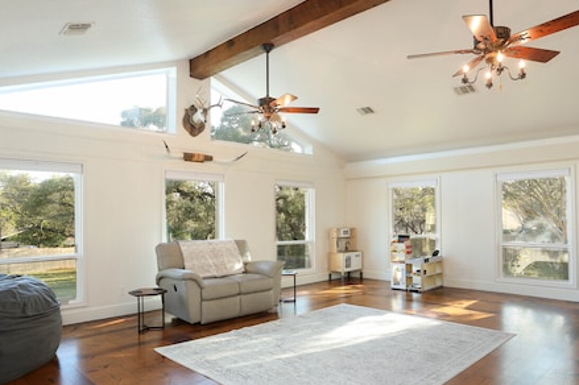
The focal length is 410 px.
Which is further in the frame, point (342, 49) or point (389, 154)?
point (389, 154)

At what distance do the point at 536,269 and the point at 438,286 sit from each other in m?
1.55

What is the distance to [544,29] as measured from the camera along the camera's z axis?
298cm

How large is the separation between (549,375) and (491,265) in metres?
3.90

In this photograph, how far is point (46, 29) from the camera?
347 cm

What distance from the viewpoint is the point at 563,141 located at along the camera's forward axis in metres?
6.29

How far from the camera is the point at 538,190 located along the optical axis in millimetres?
6636

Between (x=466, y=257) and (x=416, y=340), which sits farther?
(x=466, y=257)

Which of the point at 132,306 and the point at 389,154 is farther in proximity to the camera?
the point at 389,154

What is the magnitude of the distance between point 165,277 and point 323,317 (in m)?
2.07

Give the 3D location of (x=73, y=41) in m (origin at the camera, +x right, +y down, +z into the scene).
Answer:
(-2.07, -1.44, 3.95)

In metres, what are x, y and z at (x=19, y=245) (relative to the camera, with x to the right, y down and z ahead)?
(-3.14, 0.62, 4.62)

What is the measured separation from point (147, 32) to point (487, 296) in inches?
242

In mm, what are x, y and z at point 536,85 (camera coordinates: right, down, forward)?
(3111, -1344, 5332)

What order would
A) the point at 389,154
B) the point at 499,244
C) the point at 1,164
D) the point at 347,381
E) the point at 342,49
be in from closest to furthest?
the point at 347,381
the point at 1,164
the point at 342,49
the point at 499,244
the point at 389,154

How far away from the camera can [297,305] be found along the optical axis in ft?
19.4

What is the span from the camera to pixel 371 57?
17.6 feet

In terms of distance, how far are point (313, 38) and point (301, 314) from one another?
3.56 m

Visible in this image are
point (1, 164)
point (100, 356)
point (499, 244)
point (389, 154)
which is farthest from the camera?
point (389, 154)

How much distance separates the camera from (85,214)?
5073 millimetres

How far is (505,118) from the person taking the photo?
20.3ft

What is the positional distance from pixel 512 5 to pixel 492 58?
133 centimetres

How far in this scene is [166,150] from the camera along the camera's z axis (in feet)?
19.4
